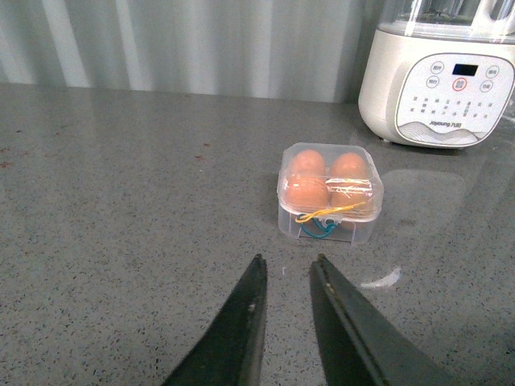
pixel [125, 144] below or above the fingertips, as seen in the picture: above
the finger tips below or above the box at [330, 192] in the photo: below
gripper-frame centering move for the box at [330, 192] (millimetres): 61 to the right, 79 down
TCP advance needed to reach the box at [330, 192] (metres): 0.19
